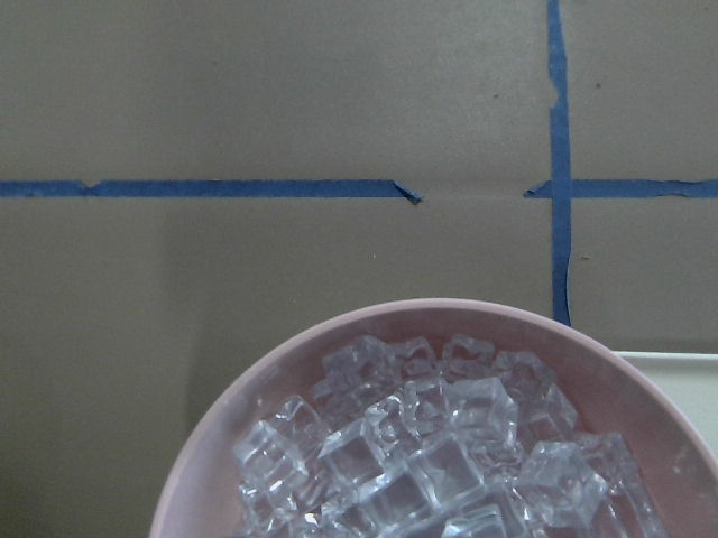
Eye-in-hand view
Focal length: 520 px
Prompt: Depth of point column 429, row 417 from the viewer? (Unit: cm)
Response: ~21.9 centimeters

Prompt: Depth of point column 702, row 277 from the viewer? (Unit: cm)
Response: ~27.2 centimeters

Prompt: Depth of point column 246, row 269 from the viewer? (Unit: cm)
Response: ~29.2 centimeters

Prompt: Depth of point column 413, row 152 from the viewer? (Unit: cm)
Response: ~29.0 centimeters

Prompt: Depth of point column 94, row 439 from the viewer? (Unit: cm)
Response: ~29.0 centimeters

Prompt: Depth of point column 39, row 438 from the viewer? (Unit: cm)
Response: ~29.2 centimeters

